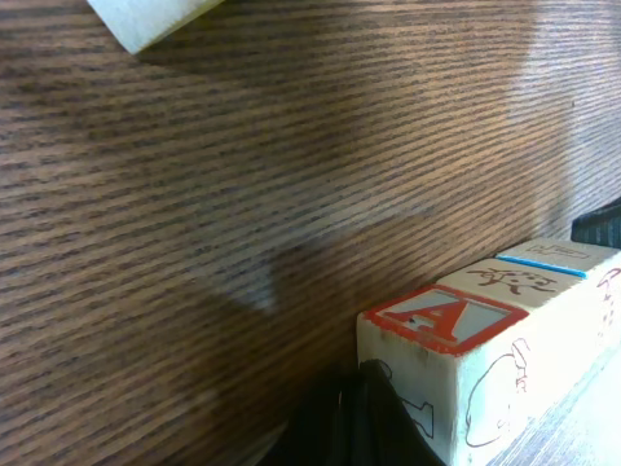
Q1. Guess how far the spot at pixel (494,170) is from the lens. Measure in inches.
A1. 5.0

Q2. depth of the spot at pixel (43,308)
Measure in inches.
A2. 2.5

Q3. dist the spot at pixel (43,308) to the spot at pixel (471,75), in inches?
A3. 4.4

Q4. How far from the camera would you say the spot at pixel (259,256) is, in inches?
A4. 3.3

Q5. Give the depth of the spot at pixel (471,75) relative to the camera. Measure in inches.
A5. 4.5

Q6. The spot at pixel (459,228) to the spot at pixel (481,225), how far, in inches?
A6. 0.4

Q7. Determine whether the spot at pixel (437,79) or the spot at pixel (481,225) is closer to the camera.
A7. spot at pixel (437,79)

